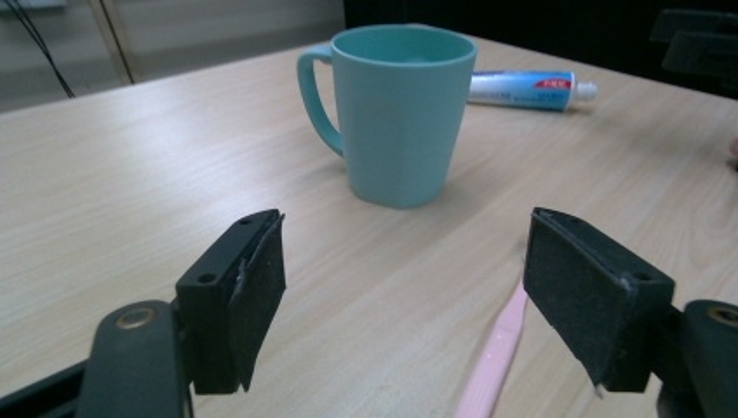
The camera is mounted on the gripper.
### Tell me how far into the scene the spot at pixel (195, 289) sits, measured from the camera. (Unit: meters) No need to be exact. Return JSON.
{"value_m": 0.06}

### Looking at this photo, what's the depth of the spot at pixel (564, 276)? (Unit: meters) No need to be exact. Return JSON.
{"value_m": 0.08}

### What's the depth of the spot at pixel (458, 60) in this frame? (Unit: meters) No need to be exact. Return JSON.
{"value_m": 0.20}

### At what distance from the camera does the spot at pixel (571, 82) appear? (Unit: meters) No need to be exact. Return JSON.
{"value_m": 0.37}

